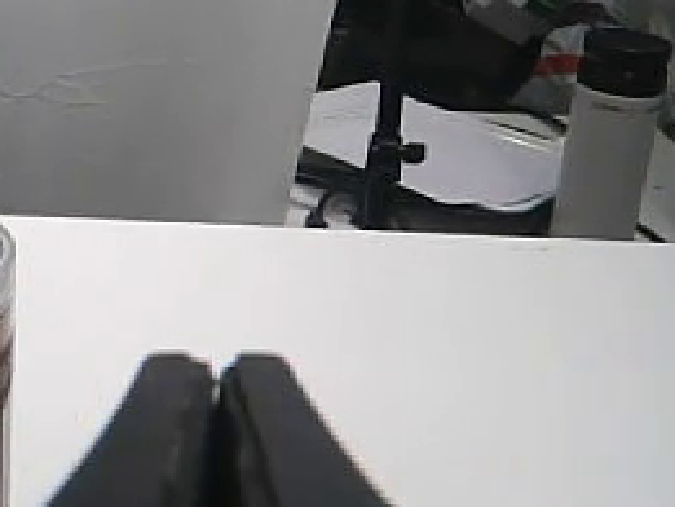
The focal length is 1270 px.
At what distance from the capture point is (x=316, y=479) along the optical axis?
0.092 meters

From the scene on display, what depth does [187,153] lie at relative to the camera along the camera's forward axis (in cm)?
108.3

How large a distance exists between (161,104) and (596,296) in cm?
48.5

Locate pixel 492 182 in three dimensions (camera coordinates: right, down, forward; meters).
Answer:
(0.137, -0.064, 1.151)

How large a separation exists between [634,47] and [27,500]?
27.08 inches

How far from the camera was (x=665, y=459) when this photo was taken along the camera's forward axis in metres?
0.560

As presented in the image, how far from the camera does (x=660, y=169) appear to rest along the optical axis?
1202mm

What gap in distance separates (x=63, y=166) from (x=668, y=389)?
2.021ft

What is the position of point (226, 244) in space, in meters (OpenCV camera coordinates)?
(-0.061, -0.005, 0.695)

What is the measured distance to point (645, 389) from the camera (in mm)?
612

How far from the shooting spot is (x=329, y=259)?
695mm

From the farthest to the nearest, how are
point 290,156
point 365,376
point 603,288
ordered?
1. point 290,156
2. point 603,288
3. point 365,376

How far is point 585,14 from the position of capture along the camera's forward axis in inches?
112.88

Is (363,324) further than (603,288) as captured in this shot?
No

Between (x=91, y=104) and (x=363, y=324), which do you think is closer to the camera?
(x=363, y=324)

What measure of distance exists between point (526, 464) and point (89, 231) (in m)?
0.277

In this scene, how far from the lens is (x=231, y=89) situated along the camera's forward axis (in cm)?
105.6

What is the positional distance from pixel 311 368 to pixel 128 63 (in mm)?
524

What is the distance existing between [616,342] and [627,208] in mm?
448

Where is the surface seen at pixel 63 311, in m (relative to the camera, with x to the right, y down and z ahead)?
(-0.132, 0.028, 0.608)

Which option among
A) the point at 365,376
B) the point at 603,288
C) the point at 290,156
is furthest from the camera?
the point at 290,156

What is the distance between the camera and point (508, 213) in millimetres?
1099
